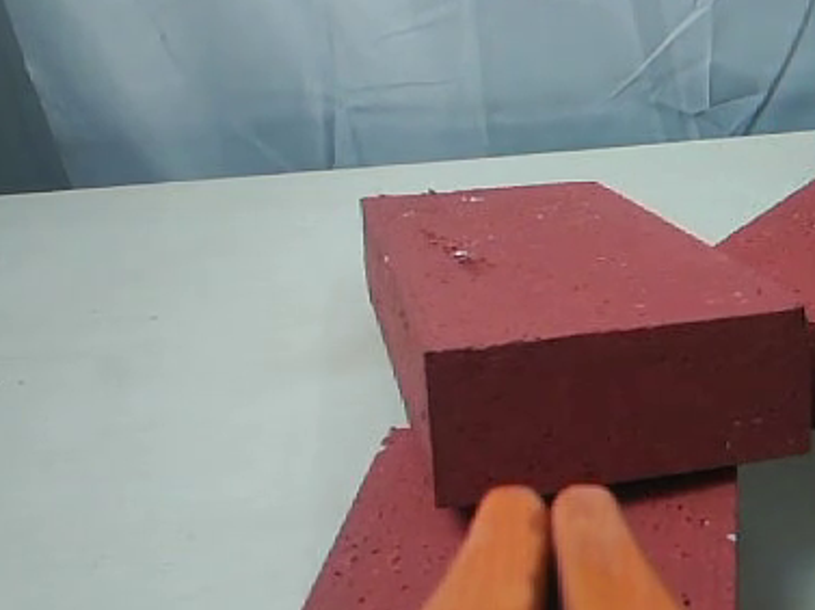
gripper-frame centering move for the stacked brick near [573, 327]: right by 0.8 cm; down by 3.7 cm
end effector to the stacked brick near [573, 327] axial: 16.0 cm
